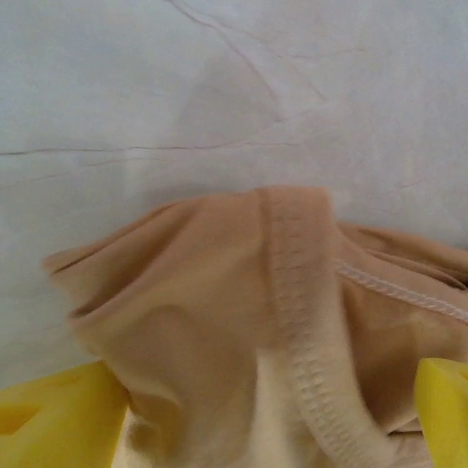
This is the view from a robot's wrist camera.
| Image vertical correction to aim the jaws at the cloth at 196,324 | up |
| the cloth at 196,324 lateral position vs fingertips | left: 1.6cm |
